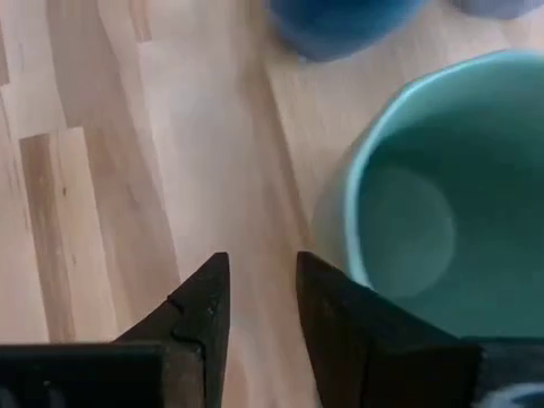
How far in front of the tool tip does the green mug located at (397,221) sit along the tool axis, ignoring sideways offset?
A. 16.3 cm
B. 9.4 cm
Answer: B
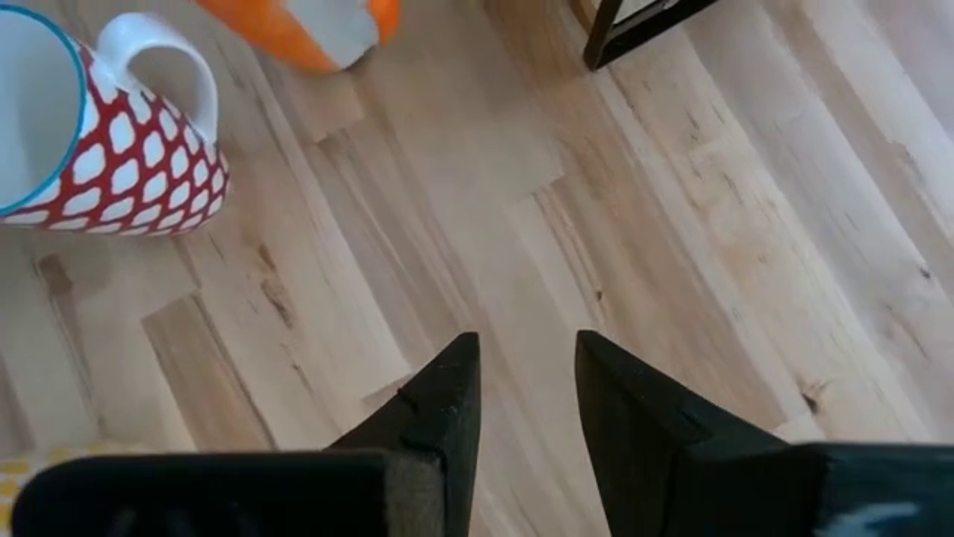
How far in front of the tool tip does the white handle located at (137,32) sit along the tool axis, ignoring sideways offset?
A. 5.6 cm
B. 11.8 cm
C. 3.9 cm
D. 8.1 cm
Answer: B
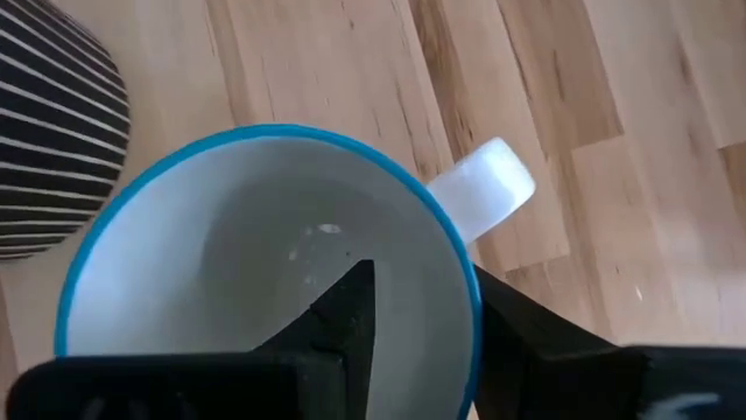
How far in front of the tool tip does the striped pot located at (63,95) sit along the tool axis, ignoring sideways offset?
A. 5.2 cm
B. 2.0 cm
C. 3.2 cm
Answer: A
